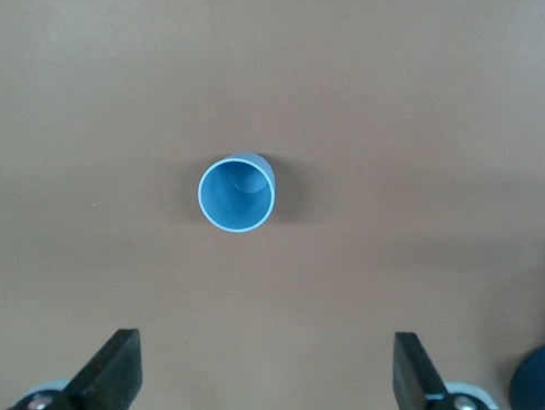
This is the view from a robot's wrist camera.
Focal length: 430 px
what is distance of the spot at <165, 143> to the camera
About 0.545 m from the camera.
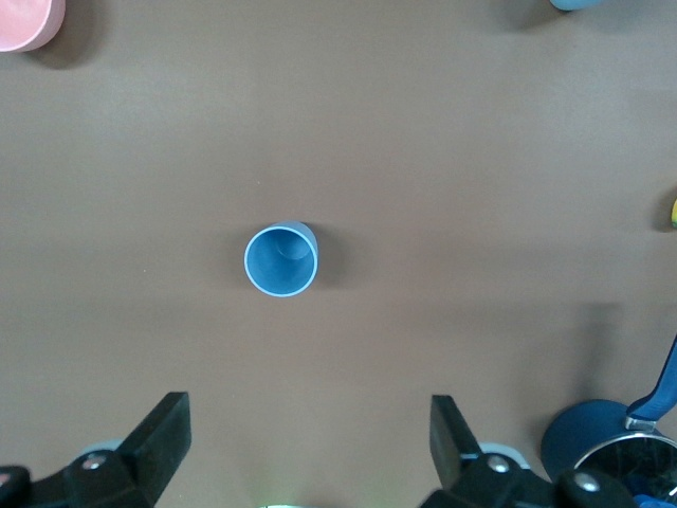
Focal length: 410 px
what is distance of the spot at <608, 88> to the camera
About 0.486 m from the camera.
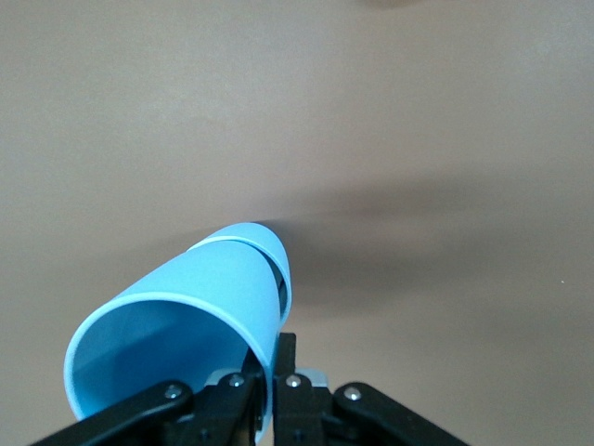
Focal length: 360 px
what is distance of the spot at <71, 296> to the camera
About 0.345 m from the camera.
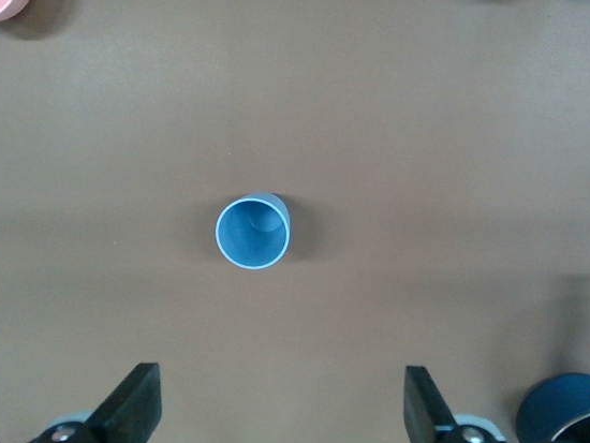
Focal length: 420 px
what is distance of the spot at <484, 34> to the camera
About 0.477 m from the camera.
